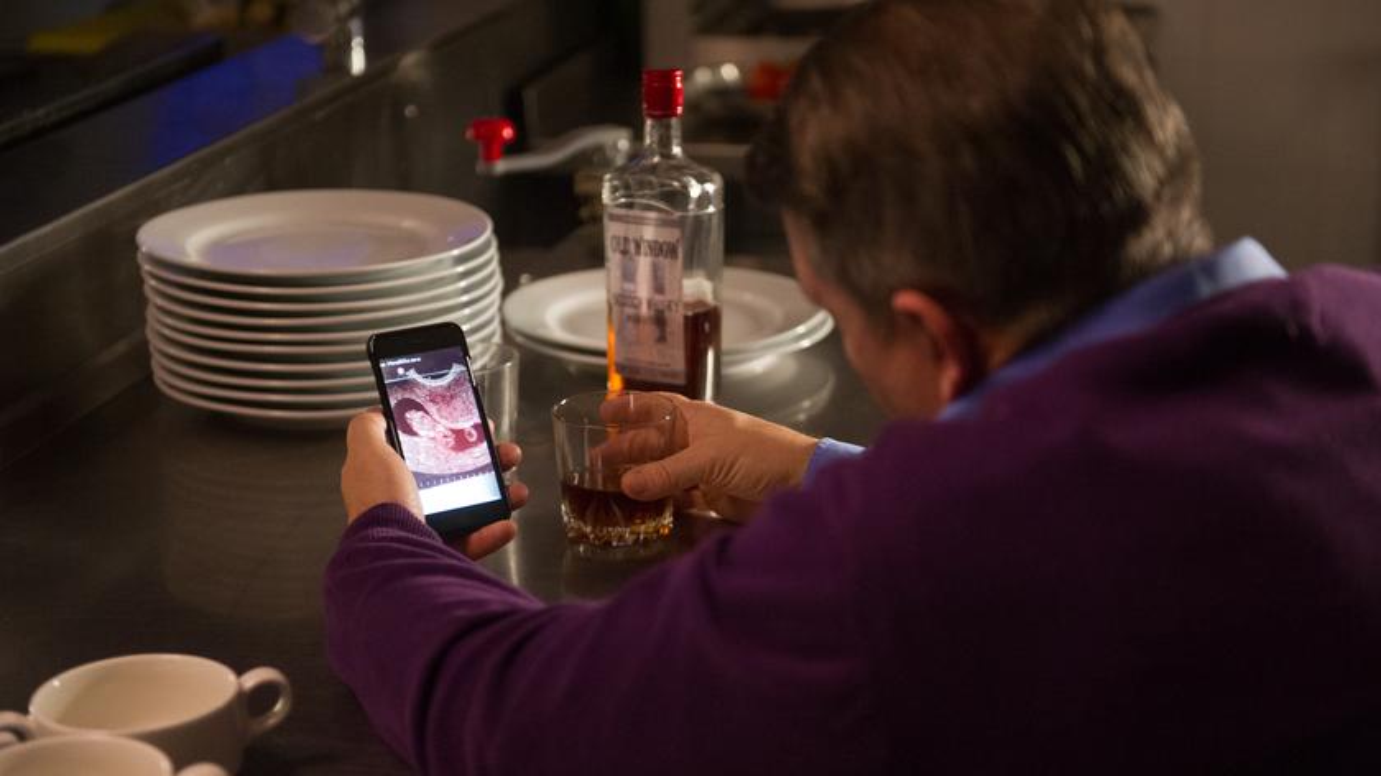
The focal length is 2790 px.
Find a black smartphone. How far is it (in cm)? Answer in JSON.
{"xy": [439, 426], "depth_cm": 181.0}
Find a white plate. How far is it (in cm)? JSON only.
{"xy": [316, 291], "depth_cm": 202.8}
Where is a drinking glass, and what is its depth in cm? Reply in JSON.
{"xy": [605, 461], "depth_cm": 184.6}
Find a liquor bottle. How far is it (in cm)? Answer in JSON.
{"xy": [665, 257], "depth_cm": 198.4}
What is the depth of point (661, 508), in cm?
185.6
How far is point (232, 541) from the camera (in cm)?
186.1
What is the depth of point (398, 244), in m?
2.219
